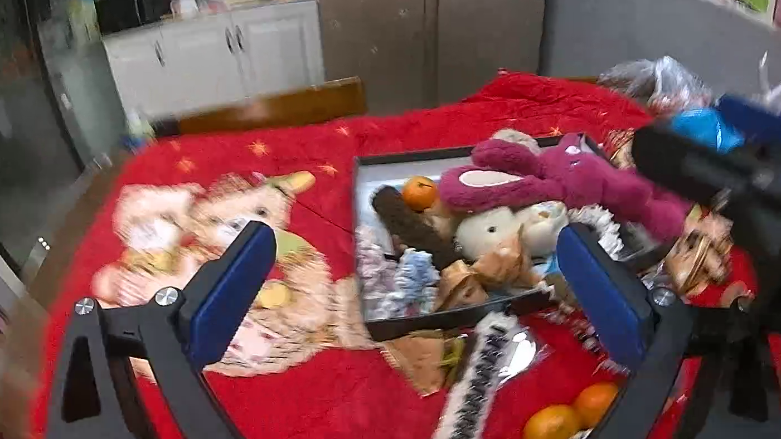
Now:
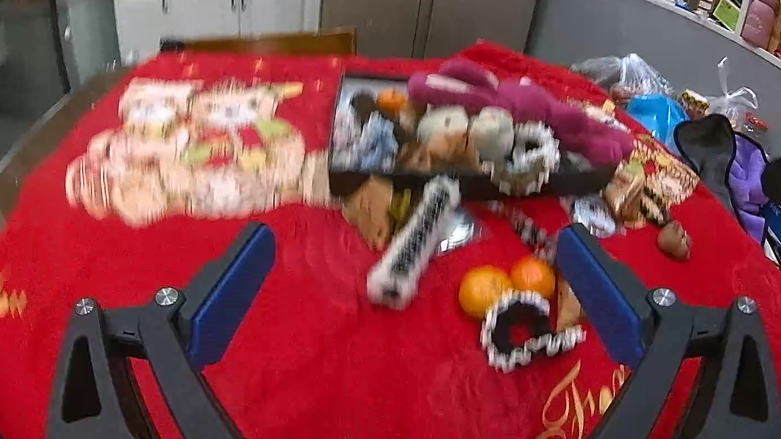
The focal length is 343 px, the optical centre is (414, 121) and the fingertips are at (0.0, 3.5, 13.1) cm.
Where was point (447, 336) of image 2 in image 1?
out of view
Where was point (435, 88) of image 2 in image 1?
[474, 187]
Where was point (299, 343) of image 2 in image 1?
out of view
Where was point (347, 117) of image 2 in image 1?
[372, 239]
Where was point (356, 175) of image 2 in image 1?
[397, 322]
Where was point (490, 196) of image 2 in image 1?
[548, 305]
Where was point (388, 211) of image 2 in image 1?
[440, 365]
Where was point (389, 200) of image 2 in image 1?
[440, 351]
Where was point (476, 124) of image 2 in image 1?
[526, 229]
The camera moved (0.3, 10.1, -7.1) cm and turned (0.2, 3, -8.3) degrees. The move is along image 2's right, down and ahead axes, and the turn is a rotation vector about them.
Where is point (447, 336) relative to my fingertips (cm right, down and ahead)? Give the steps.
Match in image 1: out of view, so can't triangulate
Estimated depth ≈ 20.0 cm
Right of the camera ≈ 2.2 cm
Down from the camera ≈ 14.7 cm
Offset = (right, down, depth) - fingertips = (2.2, 14.7, 20.0) - (0.0, 3.5, 13.1) = (2.2, 11.2, 6.9) cm
Between the fingers? no
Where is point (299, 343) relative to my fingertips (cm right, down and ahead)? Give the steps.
Match in image 1: out of view, so can't triangulate
Estimated depth ≈ 17.9 cm
Right of the camera ≈ -7.5 cm
Down from the camera ≈ 14.4 cm
Offset = (right, down, depth) - fingertips = (-7.5, 14.4, 17.9) - (0.0, 3.5, 13.1) = (-7.5, 10.9, 4.8) cm
Between the fingers? no
